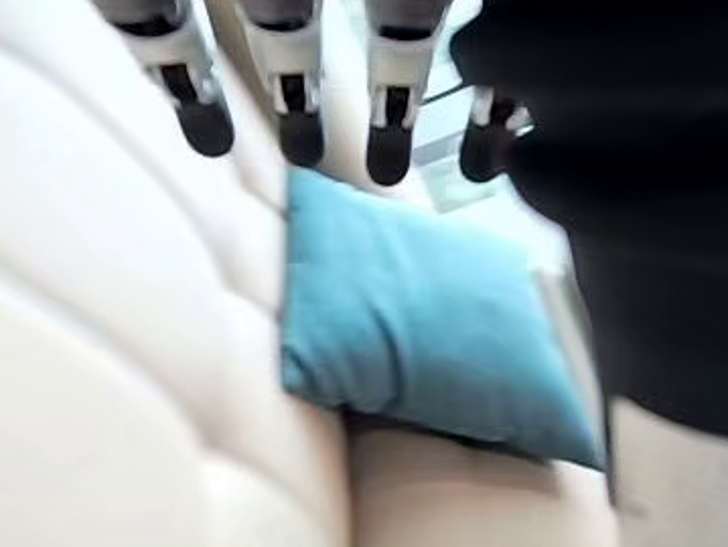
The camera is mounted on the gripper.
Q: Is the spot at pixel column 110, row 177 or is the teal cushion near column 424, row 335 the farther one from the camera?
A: teal cushion near column 424, row 335
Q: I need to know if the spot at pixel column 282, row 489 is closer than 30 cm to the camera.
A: no
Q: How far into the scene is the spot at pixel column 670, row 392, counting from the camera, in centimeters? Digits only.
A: 6.7
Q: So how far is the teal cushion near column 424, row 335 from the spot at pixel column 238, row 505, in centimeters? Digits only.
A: 28.7
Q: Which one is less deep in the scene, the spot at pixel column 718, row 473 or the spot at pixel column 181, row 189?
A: spot at pixel column 718, row 473
